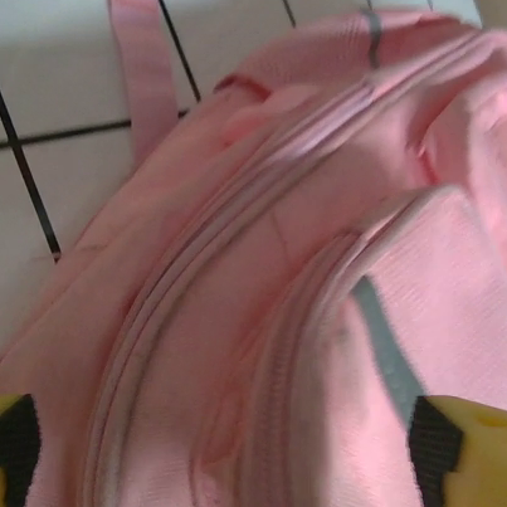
Prompt: Tell me the distance between the camera and the pink fabric @ (198, 354). Reply in plain English.
Response: From the look of it, the pink fabric @ (198, 354) is 5 inches from the camera.

Prompt: Tell me the distance between the camera and the pink strap @ (133, 3). Reply in plain English.
Response: From the look of it, the pink strap @ (133, 3) is 10 inches from the camera.

Prompt: Is the pink strap @ (133, 3) right of the gripper or left of it? Reply in plain English.
Response: Relative to my fingers, the pink strap @ (133, 3) is on my left.

Prompt: In the wrist camera, up or down from the end effector centerline, how far is the pink strap @ (133, 3)? Reply in plain English.
Response: According to the wrist camera, the pink strap @ (133, 3) sits relative to the claw's center line at 3 inches up.

